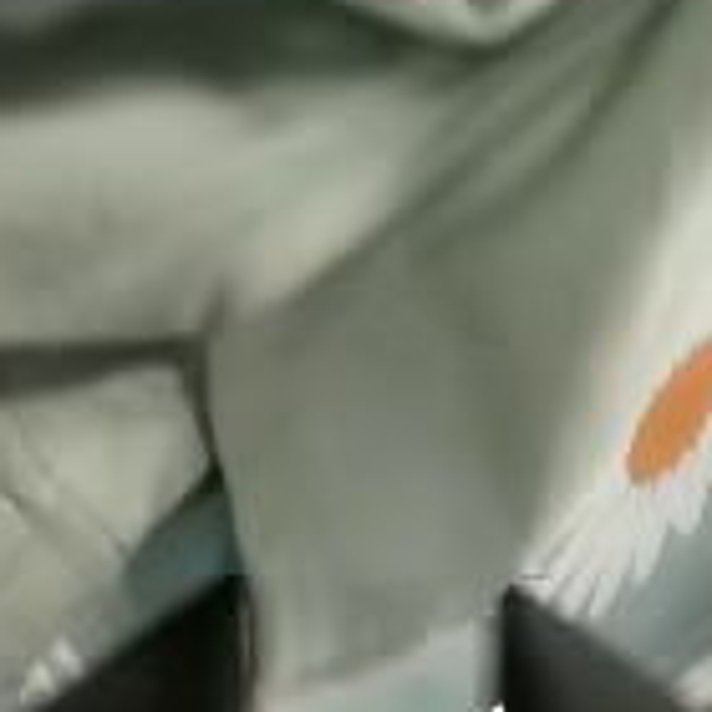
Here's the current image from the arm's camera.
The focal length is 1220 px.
the spot at x=383, y=99 depth (from camera) ... 161 mm.
distance from camera to the spot at x=663, y=226 ... 227 mm.
more distant of the spot at x=465, y=205 / the spot at x=338, y=699 ... The spot at x=338, y=699.
the spot at x=302, y=267 camera depth ... 165 mm.
the spot at x=7, y=368 depth ... 137 mm.
the spot at x=175, y=445 depth estimate ... 162 mm.
distance between the spot at x=383, y=99 and the spot at x=663, y=226 ... 85 mm.
